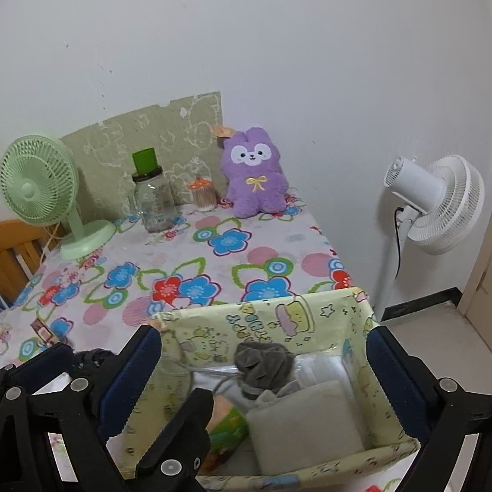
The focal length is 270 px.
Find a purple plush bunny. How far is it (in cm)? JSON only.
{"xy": [259, 185], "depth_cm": 55.5}
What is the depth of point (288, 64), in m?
0.528
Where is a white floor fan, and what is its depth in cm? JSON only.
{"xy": [443, 195], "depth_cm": 55.2}
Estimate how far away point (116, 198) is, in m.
0.656
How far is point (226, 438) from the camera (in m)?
0.174
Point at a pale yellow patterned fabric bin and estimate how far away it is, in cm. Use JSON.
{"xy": [335, 320], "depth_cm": 24.2}
